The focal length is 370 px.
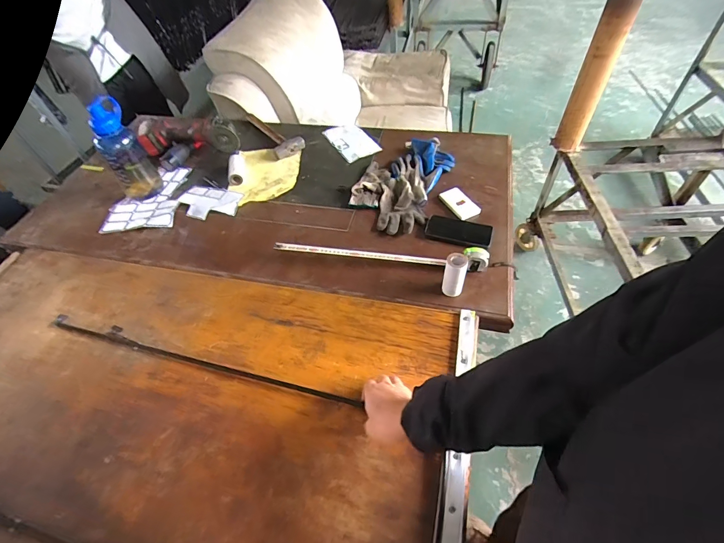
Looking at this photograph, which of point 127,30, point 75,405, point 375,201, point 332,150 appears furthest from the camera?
point 127,30

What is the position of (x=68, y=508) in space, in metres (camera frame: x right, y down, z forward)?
(-0.489, 0.396, 0.615)

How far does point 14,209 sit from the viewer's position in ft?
5.51

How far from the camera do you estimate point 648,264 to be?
5.595ft

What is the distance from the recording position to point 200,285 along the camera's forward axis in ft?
2.89

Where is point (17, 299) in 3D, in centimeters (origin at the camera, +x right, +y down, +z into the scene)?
(-83.9, 6.9, 89.7)

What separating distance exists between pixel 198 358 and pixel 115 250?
1.477 ft

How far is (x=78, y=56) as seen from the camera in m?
1.51

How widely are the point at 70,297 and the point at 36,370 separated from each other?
7.23 inches

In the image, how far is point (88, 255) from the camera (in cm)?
97.7

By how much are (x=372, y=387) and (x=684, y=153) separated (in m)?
1.50

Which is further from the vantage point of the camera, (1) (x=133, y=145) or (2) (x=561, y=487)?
(1) (x=133, y=145)

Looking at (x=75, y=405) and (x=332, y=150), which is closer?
(x=75, y=405)

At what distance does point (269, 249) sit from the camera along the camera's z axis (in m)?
0.90

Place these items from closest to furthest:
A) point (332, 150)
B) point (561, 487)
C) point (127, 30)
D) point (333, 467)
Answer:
1. point (561, 487)
2. point (333, 467)
3. point (332, 150)
4. point (127, 30)

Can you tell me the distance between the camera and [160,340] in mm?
796

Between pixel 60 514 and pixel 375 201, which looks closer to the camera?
pixel 60 514

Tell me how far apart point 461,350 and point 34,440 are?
2.711 feet

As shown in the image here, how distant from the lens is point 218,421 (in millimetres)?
686

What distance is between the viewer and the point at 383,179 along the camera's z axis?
102.8cm

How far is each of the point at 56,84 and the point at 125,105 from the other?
2.354 ft

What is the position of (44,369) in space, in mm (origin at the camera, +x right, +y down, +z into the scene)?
(-670, 208, 777)

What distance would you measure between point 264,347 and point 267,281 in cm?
17.7
